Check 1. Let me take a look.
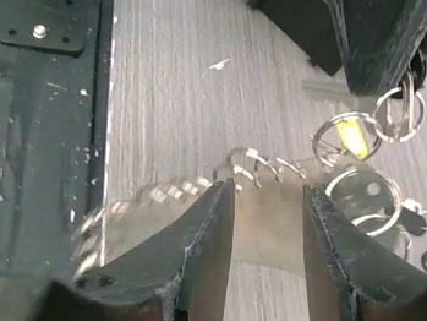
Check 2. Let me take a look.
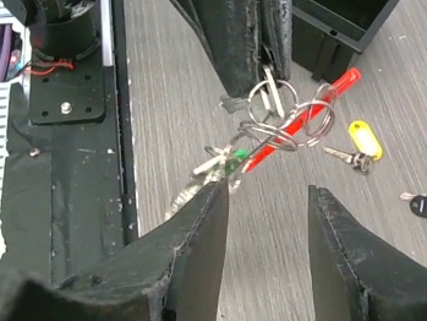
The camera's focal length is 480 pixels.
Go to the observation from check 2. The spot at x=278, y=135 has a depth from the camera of 16.8 centimetres.
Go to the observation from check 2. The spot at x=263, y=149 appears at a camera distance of 17.4 centimetres.
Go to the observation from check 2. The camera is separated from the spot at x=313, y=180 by 47.0 centimetres.
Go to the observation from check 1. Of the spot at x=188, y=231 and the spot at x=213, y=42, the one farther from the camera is the spot at x=213, y=42.
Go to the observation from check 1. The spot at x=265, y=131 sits 45.3 centimetres from the camera.
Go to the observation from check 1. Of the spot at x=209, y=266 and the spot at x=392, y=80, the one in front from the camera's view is the spot at x=209, y=266.
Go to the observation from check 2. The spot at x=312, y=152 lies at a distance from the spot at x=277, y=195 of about 6.2 centimetres.
